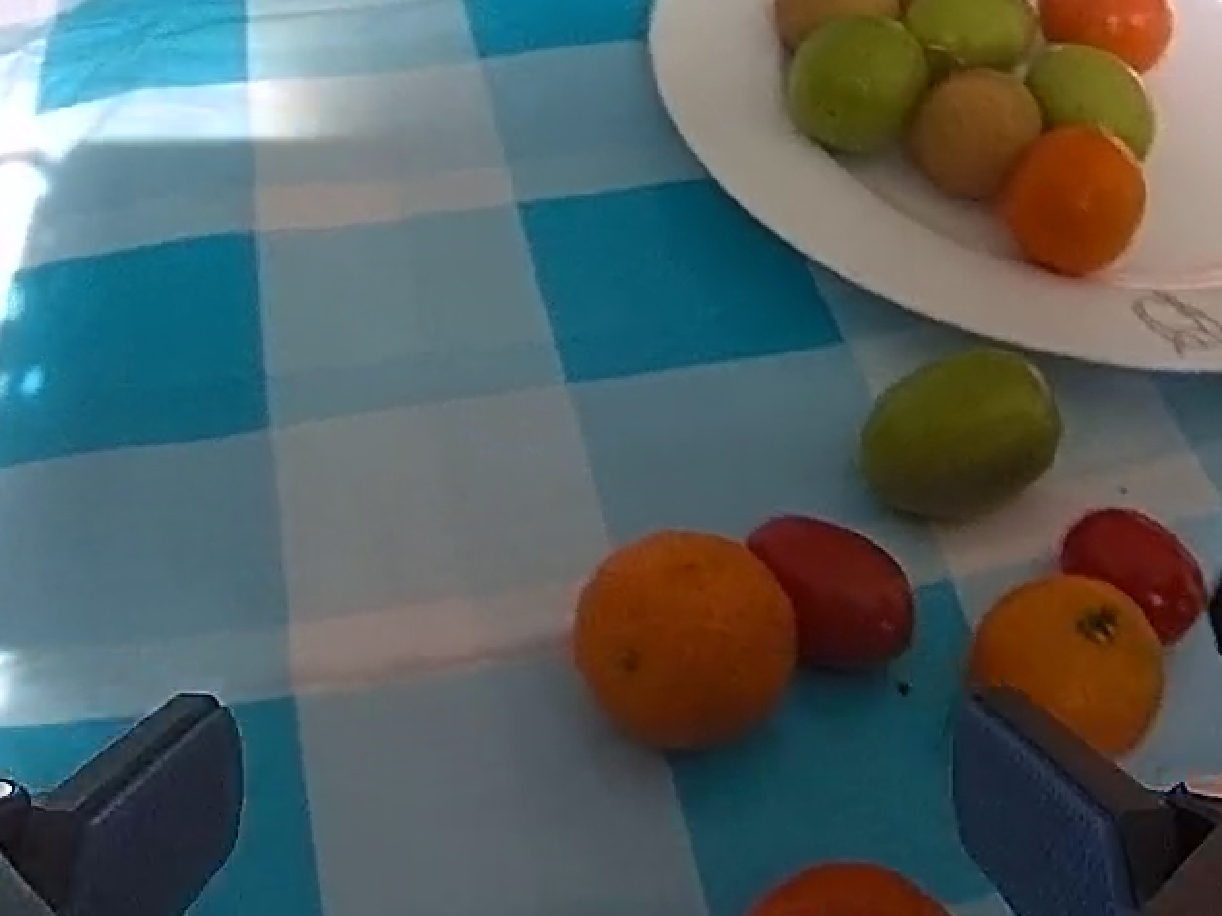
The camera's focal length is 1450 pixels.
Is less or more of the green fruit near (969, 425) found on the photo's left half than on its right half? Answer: less
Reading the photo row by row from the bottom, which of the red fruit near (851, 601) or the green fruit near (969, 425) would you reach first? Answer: the red fruit
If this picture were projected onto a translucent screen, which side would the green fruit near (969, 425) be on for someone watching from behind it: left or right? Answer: left
